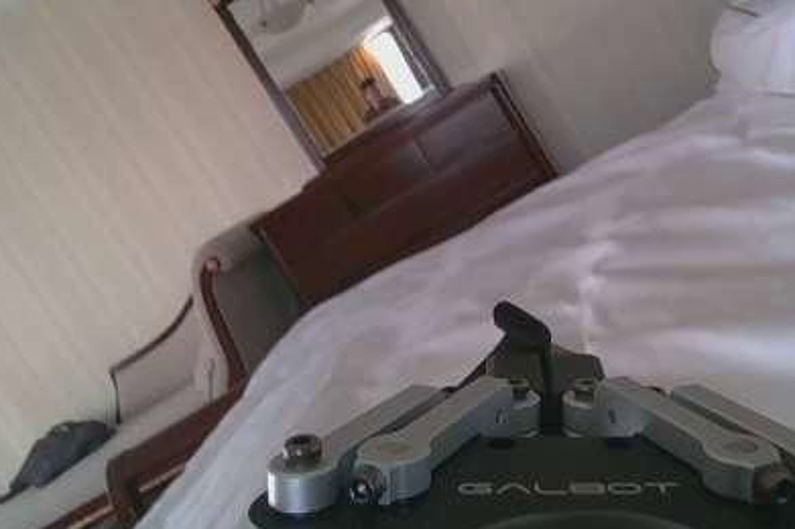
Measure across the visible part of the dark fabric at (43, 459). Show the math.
True size ≈ 45.3 cm
Endpoints: (11, 483), (97, 421)
Size in the image = √((97 - 11)² + (483 - 421)²) = 106 px
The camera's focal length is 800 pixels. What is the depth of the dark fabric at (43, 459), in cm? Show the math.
Depth = focal length × true size / size in the image = 800 × 45.3 / 106 = 341.9 cm
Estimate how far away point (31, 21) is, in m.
3.555
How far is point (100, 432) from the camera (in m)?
3.483
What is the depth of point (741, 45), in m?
1.229
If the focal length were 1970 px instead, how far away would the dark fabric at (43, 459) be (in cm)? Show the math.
Depth = focal length × true size / size in the image = 1970 × 45.3 / 106 = 841.9 cm
